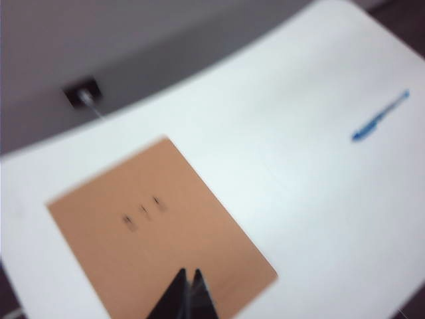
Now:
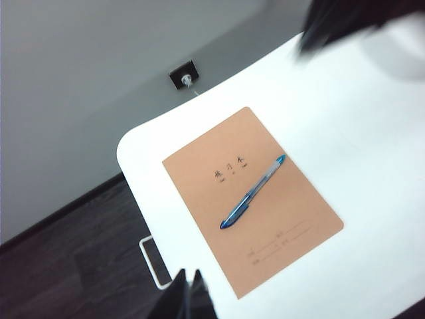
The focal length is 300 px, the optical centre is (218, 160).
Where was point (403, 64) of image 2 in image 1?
[321, 100]
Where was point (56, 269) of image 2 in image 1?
out of view
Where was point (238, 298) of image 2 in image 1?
out of view
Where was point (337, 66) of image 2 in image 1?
[259, 97]
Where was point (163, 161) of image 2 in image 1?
[46, 204]
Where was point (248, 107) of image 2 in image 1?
[166, 136]
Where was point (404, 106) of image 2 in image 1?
[325, 142]
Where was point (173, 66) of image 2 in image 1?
[69, 79]
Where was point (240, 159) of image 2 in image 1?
[156, 200]
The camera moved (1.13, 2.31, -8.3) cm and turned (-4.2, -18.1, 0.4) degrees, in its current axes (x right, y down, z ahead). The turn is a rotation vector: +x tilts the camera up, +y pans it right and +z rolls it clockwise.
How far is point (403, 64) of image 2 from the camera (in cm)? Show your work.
Same point in image 1: (321, 100)
Lens distortion: small
Without the rotation = (321, 100) rotated by (4.2, 18.1, -0.4) degrees = (448, 62)
Shift in x = 448 - 403 = 45 px
Pixels from centre = 448 - 218 = 230 px
Depth = (focal length * move right - pixels from centre * move ahead) / shift = (300 * 1.13 - 230 * (-8.3)) / 45 = (339 - (-1909)) / 45 = 2248 / 45 = 50.0 cm
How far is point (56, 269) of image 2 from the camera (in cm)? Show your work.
Same point in image 1: out of view, so can't triangulate
Depth ≈ 125.4 cm
